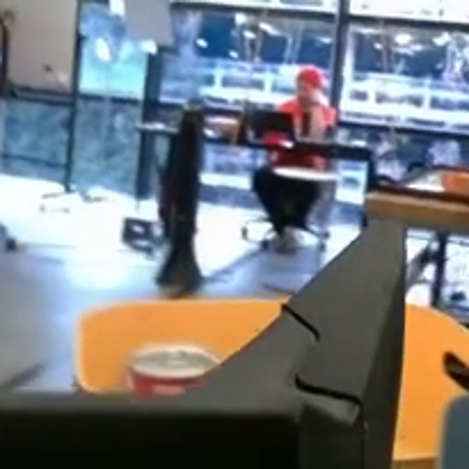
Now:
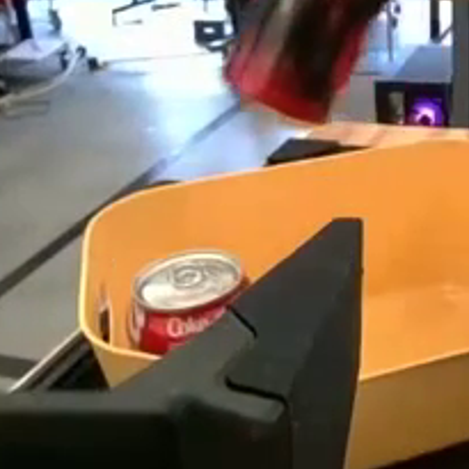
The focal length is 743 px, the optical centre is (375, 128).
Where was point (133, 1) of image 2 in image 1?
[65, 189]
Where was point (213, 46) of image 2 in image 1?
[139, 245]
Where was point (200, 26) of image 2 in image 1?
[129, 223]
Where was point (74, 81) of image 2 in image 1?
out of view
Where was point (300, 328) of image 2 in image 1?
on the gripper
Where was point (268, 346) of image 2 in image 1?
on the gripper
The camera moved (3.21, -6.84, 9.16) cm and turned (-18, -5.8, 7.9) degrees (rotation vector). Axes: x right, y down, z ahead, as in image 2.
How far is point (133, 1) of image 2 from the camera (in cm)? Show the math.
Match in image 1: (65, 189)
Lens distortion: small
With the camera's turn undone = (65, 189) rotated by (18, 5.8, -7.9) degrees = (141, -8)
Disparity in y = -8 − 1 = -9 px, too small to triangulate
Depth by eye ≈ 479.0 cm
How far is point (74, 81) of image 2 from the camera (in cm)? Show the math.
Match in image 1: out of view, so can't triangulate
Depth by eye ≈ 407.1 cm
